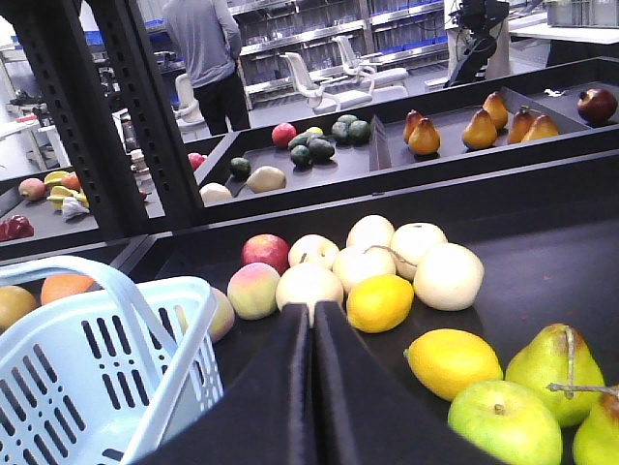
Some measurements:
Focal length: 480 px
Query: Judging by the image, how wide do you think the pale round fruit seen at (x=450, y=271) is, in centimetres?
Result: 7.2 cm
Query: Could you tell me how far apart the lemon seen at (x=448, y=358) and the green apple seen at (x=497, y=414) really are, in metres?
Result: 0.085 m
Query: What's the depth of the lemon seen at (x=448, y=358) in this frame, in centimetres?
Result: 43.6 cm
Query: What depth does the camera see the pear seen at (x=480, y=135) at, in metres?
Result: 1.098 m
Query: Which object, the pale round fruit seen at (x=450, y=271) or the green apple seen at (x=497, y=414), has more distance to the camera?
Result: The pale round fruit
